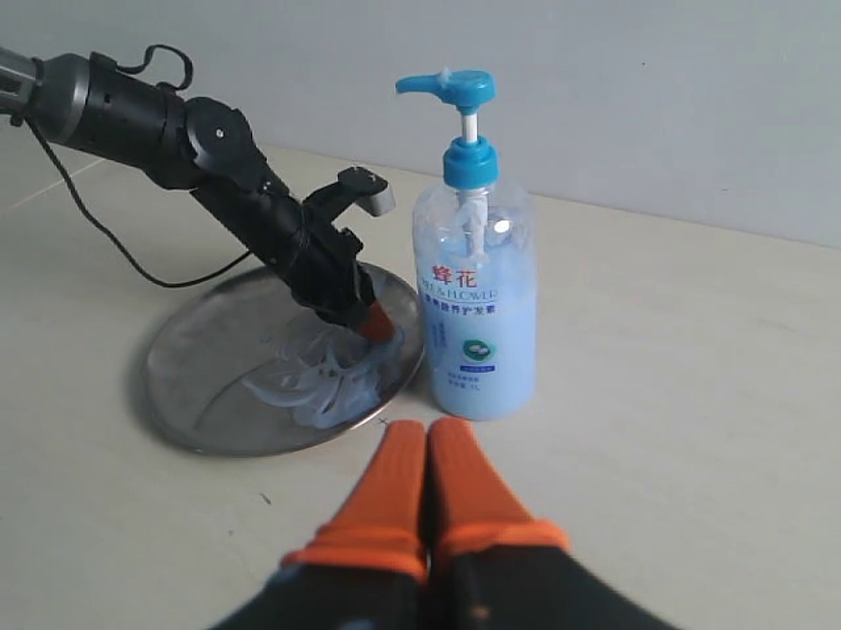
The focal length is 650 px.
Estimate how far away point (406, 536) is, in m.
0.08
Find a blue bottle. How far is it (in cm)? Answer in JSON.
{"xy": [471, 219], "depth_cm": 41.8}
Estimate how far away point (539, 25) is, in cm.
65.9
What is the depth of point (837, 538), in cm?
41.0
